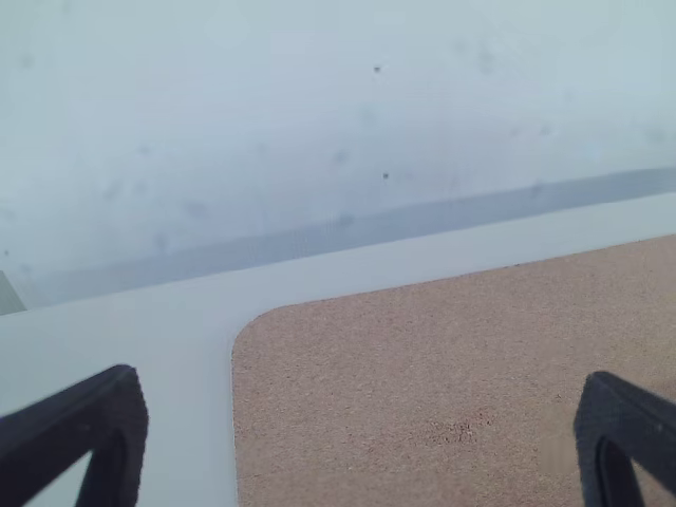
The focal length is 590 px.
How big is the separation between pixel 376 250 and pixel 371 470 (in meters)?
0.176

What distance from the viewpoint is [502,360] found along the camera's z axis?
1.149 feet

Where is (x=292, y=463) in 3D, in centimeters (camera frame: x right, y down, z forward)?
(-4.1, 11.4, 31.4)

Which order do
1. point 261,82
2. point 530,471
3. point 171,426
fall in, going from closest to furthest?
point 530,471
point 171,426
point 261,82

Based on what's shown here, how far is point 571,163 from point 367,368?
53.3 centimetres

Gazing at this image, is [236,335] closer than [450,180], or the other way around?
[236,335]

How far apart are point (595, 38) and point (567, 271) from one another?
0.388 metres

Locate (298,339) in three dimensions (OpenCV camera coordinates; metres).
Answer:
(-0.043, 0.049, 0.377)

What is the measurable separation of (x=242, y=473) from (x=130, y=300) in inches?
7.08

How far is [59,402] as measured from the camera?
0.070 meters

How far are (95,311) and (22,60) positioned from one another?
33.4 centimetres

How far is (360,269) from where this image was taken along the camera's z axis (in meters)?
0.419

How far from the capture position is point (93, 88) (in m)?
0.562

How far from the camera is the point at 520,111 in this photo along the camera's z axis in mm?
684

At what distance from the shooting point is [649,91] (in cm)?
68.7

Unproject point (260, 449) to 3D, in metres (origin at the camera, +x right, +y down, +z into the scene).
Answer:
(-0.061, 0.108, 0.321)

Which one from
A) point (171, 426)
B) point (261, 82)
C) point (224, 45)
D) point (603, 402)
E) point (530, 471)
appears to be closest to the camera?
point (603, 402)

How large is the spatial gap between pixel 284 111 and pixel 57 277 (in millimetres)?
418

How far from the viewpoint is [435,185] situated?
2.449ft

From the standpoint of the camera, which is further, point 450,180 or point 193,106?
point 450,180

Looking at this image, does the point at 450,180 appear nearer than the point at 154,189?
No

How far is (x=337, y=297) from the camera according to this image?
401 millimetres

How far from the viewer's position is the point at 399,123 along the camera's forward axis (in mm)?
672
